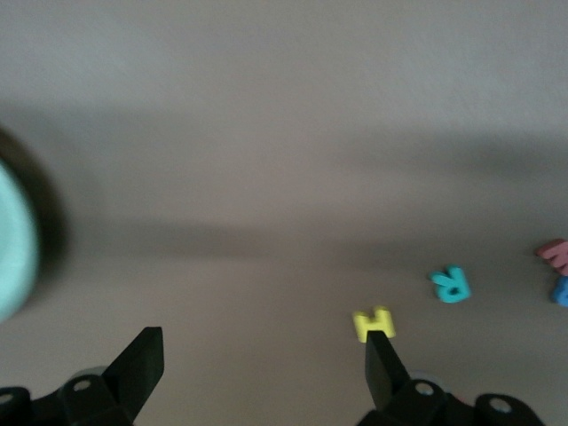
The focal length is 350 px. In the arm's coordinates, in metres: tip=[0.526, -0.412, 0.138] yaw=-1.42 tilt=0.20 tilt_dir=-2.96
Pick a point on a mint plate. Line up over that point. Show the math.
Mint plate: at (13, 248)
Going straight down, the gripper lands at: (273, 240)
Gap right in the picture ≈ -0.220 m
Gap up in the picture ≈ 0.002 m
Picture right, in the arm's axes = (cos(yaw), sin(yaw)) = (cos(-1.42), sin(-1.42)) = (0.150, -0.989)
Picture up, in the arm's axes = (-sin(yaw), cos(yaw)) = (0.989, 0.150)
Move = gap right × picture right + gap up × picture up = -0.220 × (0.150, -0.989) + 0.002 × (0.989, 0.150) = (-0.031, 0.218) m
New position = tip + move = (0.526, -0.412) + (-0.031, 0.218) = (0.495, -0.194) m
Length of the move = √((-0.031)² + 0.218²) = 0.220 m
Already lined up (within 0.02 m)? 0.220 ≥ 0.02, so no
